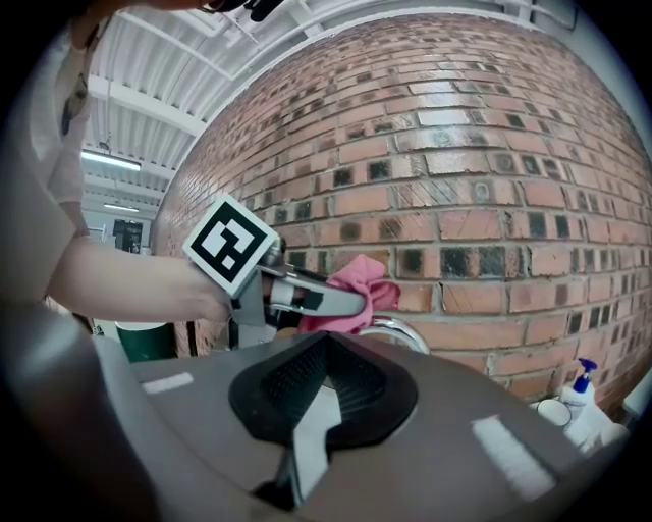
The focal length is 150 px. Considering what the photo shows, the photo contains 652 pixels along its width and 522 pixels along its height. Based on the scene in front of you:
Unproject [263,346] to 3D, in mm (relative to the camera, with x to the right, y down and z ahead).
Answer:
(-38, 52, 80)

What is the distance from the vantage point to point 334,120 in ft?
1.08

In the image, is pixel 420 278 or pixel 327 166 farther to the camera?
pixel 327 166

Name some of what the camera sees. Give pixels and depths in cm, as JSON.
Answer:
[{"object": "cloth", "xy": [359, 290], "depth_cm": 17.2}, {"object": "curved faucet spout", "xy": [404, 332], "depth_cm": 16.6}]

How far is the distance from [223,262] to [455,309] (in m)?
0.32

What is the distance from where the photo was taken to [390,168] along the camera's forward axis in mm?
263

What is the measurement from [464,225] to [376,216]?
0.15 m

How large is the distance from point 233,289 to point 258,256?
33 mm

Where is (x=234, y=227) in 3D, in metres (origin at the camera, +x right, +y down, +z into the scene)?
(-0.077, -0.025, 0.115)

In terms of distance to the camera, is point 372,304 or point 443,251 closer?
point 372,304

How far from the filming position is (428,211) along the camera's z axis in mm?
231

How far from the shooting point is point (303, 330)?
167mm

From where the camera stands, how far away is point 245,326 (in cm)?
13.4

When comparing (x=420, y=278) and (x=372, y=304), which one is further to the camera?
(x=420, y=278)

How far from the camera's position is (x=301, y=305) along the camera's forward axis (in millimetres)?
147

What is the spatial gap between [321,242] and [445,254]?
23.6cm

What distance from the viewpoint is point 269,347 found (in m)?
0.08

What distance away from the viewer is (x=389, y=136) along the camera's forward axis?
0.865ft
